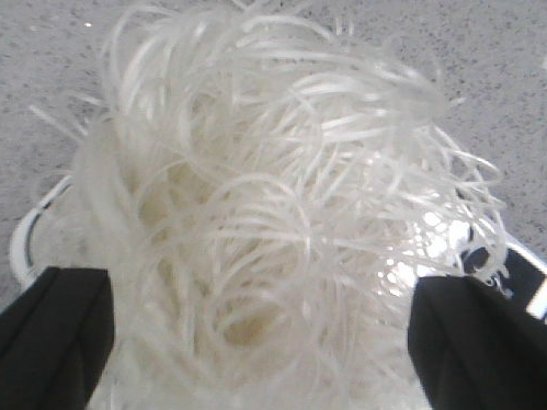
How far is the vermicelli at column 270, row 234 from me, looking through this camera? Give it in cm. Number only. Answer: 16
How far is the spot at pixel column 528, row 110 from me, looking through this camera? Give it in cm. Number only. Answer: 28
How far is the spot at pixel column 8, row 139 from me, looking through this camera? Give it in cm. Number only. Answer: 24
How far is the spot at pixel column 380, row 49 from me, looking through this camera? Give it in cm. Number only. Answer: 28
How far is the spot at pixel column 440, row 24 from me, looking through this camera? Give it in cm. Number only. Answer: 29
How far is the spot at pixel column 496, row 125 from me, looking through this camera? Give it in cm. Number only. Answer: 28
